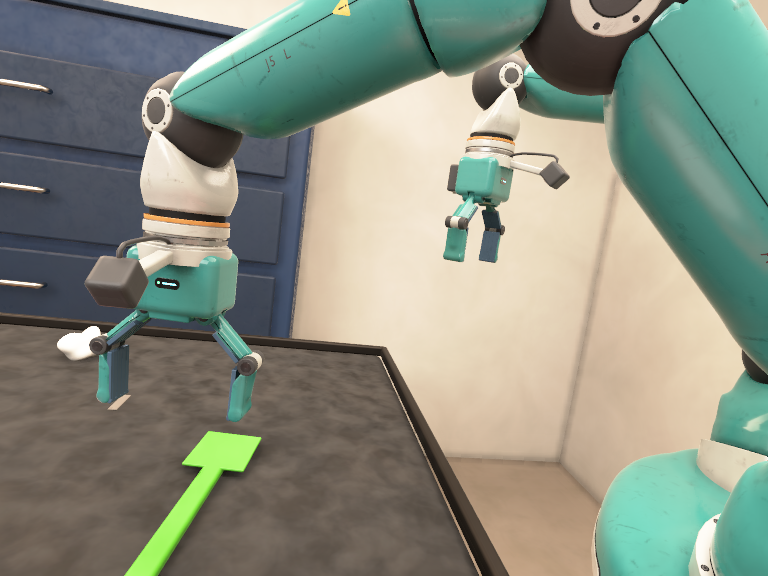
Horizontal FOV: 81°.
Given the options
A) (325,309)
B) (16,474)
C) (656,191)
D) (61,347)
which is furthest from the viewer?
(325,309)

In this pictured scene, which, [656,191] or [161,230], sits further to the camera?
[161,230]

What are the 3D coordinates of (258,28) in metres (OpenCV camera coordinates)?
(-0.078, -0.162, 0.280)

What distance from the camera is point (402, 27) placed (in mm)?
244

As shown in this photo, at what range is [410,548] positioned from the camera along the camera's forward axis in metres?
0.424

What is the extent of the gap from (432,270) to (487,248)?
1.385 metres

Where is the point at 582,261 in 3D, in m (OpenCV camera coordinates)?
(0.945, -0.126, 2.138)

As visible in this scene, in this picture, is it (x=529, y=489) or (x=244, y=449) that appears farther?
(x=529, y=489)

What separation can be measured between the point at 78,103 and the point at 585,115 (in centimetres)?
134.1

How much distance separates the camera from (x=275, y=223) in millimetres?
1394

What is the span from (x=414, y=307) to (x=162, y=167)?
5.793 feet

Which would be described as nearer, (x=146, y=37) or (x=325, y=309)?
(x=146, y=37)

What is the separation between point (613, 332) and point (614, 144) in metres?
1.987

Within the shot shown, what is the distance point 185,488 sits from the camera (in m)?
0.466

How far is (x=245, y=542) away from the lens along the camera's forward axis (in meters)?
0.403

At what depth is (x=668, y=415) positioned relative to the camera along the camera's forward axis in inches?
65.32

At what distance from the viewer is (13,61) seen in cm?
122.3

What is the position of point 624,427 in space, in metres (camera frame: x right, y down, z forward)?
(1.002, 0.581, 1.872)

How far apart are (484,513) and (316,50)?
1.894 meters

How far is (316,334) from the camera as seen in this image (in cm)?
200.1

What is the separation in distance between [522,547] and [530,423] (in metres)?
0.710

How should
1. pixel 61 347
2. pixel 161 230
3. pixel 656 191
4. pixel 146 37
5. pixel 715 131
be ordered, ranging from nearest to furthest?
1. pixel 715 131
2. pixel 656 191
3. pixel 161 230
4. pixel 61 347
5. pixel 146 37

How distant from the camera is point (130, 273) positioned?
0.871ft
